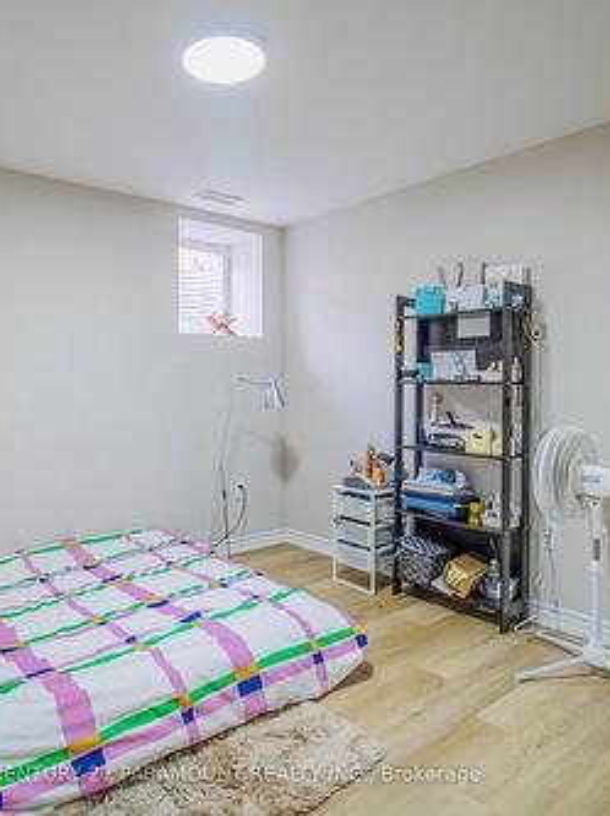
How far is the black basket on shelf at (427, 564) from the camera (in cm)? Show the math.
Opposite edges: (396, 553), (451, 553)
True size: about 31.8 cm
Size in the image = 451 - 396 = 55 px
Focal length: about 570 px
Distance = focal length * true size / size in the image = 570 * 31.8 / 55 = 329.6 cm
